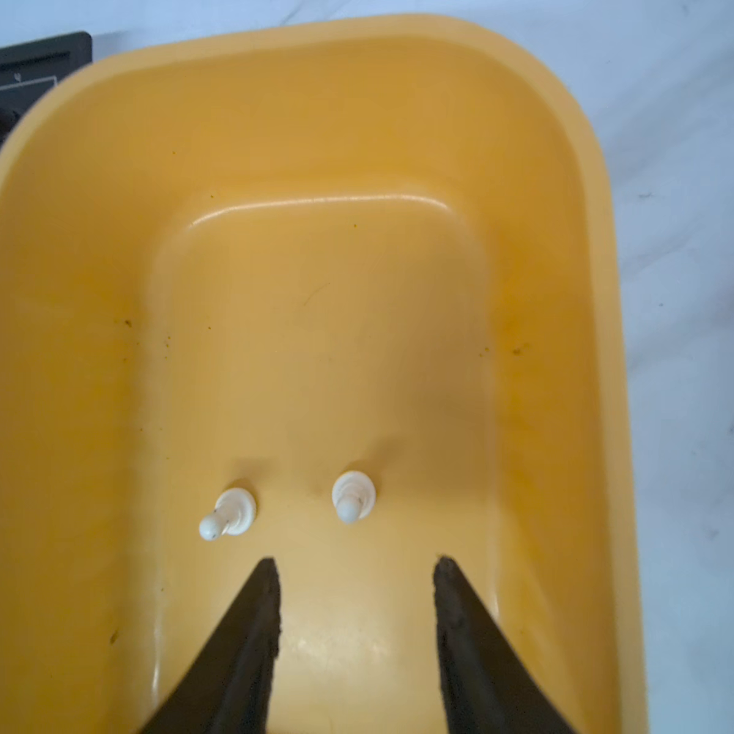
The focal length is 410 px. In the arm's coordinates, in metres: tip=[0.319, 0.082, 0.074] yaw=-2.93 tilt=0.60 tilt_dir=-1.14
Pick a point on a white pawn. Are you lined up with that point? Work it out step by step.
White pawn: pixel (354, 499)
Where the gripper would land if lowered vertically: (370, 516)
Error right in the image: about -0.004 m
Error up in the image: about 0.008 m
Image right, in the arm's axes = (cos(yaw), sin(yaw)) = (cos(-2.93), sin(-2.93)) = (-0.978, -0.210)
Image up, in the arm's axes = (-sin(yaw), cos(yaw)) = (0.210, -0.978)
Move = error right * image right + error up * image up = -0.004 * (-0.978, -0.210) + 0.008 * (0.210, -0.978) = (0.006, -0.007) m
Goal = tip + move = (0.319, 0.082) + (0.006, -0.007) = (0.325, 0.075) m
Distance to move = sqrt(0.006^2 + (-0.007)^2) = 0.009 m
Lined up (within 0.02 m)? 0.009 < 0.02, so yes
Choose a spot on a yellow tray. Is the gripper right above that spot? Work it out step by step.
Yellow tray: pixel (607, 318)
Where the gripper would land if lowered vertically: (370, 516)
Error right in the image: about 0.057 m
Error up in the image: about 0.055 m
Image right, in the arm's axes = (cos(yaw), sin(yaw)) = (cos(-2.93), sin(-2.93)) = (-0.978, -0.210)
Image up, in the arm's axes = (-sin(yaw), cos(yaw)) = (0.210, -0.978)
Move = error right * image right + error up * image up = 0.057 * (-0.978, -0.210) + 0.055 * (0.210, -0.978) = (-0.044, -0.066) m
Goal = tip + move = (0.319, 0.082) + (-0.044, -0.066) = (0.275, 0.016) m
Distance to move = sqrt((-0.044)^2 + (-0.066)^2) = 0.079 m
Lined up (within 0.02 m)? 0.079 >= 0.02, so no
